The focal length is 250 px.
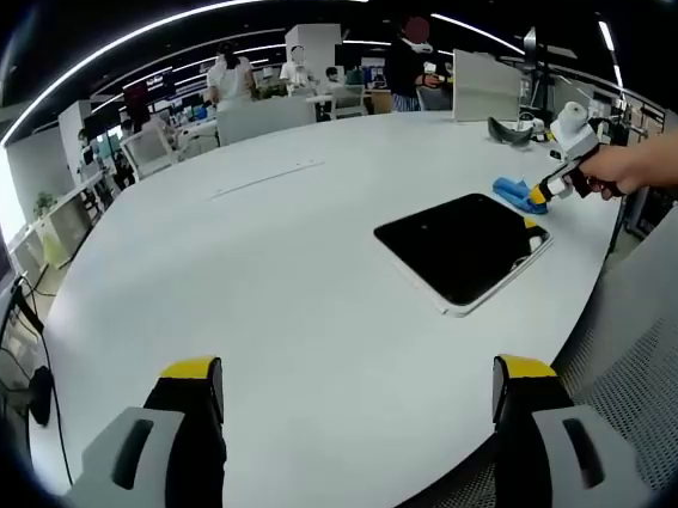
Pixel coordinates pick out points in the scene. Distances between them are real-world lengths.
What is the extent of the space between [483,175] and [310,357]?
523 mm

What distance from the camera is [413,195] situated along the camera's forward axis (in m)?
0.429

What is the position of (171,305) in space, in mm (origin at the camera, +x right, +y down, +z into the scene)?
(-231, 68, 287)

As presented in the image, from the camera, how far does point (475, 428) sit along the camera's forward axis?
0.141m

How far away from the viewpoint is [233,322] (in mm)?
257

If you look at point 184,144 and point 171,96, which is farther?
point 171,96

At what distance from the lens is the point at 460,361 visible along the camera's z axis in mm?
191

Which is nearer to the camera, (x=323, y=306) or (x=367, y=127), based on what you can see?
(x=323, y=306)

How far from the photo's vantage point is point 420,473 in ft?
0.403

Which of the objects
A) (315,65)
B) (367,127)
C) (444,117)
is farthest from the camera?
(315,65)

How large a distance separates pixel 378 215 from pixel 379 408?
0.928 ft

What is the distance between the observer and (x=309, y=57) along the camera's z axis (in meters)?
3.628

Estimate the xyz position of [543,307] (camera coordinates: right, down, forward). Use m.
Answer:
(0.229, 0.059, 0.212)

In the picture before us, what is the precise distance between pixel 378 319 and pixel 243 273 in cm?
18.8

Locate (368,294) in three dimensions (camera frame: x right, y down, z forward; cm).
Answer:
(3.2, 4.3, 26.7)

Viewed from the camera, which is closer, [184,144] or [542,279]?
[542,279]

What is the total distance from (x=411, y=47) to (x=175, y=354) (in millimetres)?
1892

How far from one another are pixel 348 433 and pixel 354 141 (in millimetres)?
787

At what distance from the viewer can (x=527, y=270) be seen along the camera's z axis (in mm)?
257

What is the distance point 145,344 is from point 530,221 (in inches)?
23.35

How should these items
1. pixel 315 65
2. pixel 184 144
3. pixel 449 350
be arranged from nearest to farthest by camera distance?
pixel 449 350 < pixel 184 144 < pixel 315 65

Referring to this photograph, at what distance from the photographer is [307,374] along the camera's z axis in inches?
8.01

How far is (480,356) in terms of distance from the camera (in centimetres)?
18.9
